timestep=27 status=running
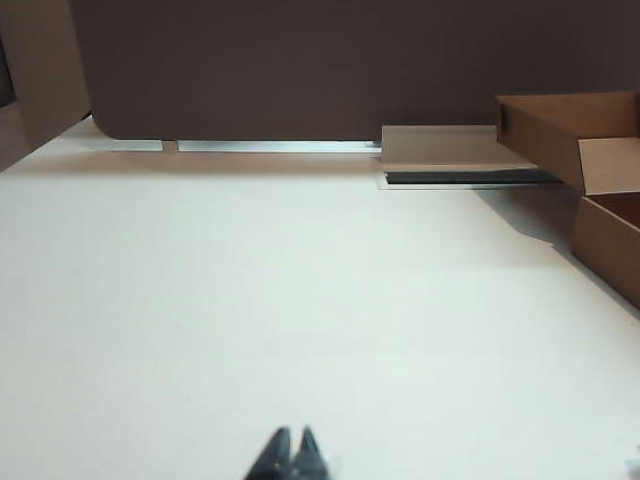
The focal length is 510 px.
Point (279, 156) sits 77.9 cm from the camera.
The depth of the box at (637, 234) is 40.7 cm.
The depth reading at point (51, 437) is 30.8 cm.
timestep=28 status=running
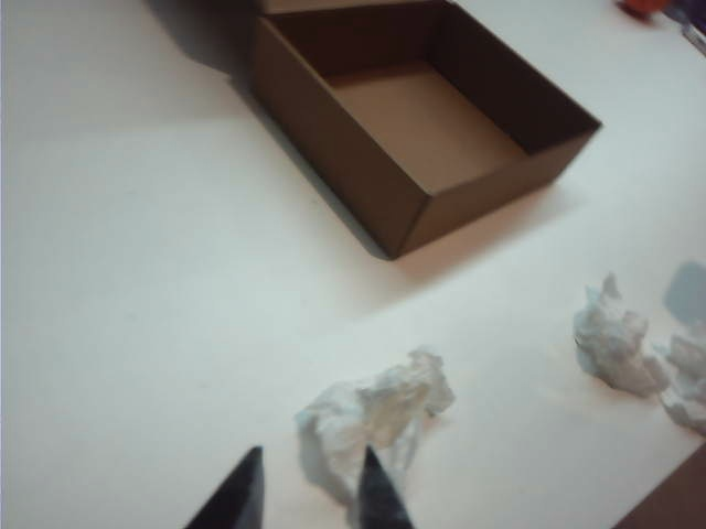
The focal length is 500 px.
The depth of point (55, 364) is 23.0 cm.
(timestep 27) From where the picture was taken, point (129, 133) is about 77.7 cm away.
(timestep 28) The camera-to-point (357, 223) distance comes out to 34.1 cm.
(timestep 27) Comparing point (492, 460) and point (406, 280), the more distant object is point (406, 280).
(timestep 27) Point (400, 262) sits 48.9 cm from the camera.
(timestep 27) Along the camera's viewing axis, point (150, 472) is 28.5 cm out.
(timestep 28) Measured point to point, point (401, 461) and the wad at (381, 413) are 2.4 cm apart.
